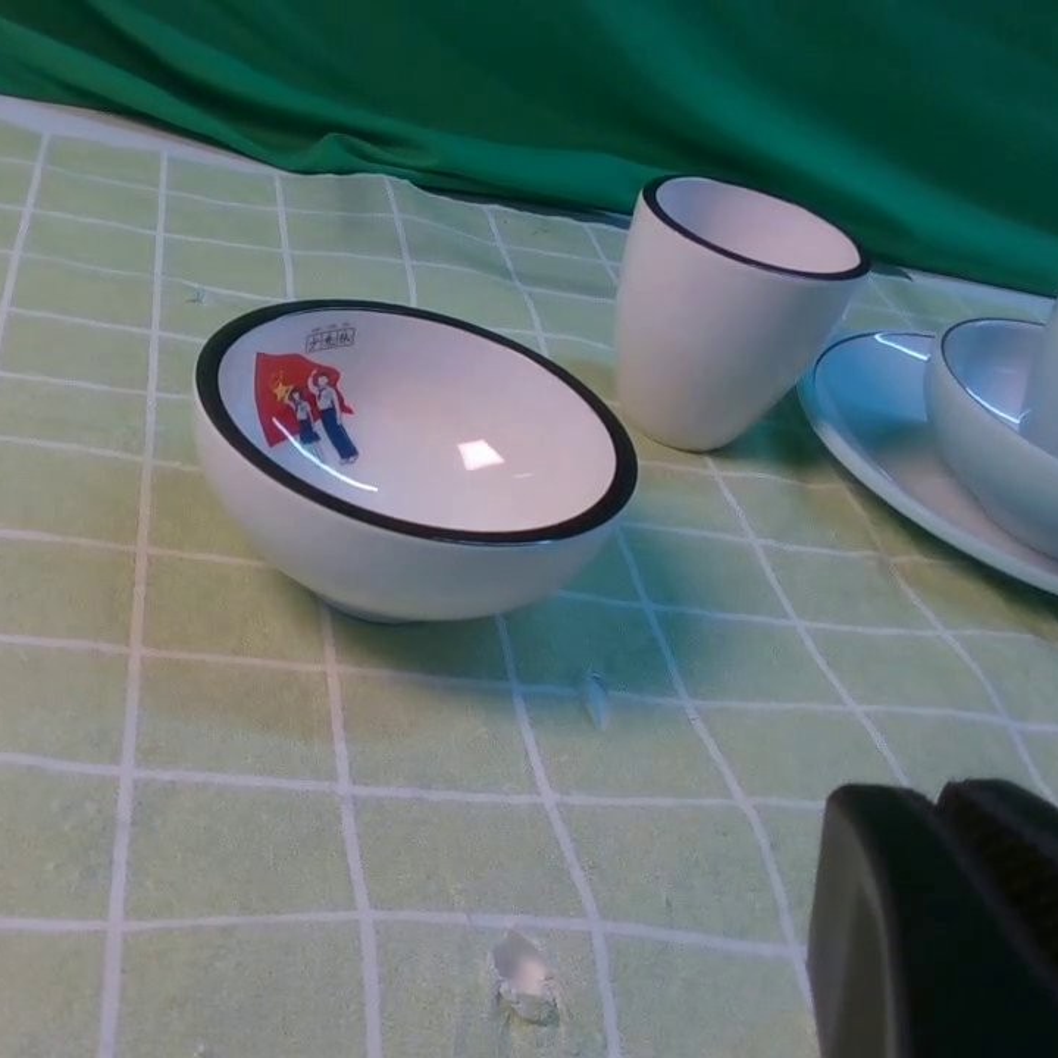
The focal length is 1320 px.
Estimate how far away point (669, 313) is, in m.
0.432
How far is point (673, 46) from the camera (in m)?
0.611
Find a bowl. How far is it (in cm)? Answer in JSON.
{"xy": [420, 465], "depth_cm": 38.4}
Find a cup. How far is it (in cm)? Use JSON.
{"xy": [741, 269], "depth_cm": 40.9}
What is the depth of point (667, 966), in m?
0.280
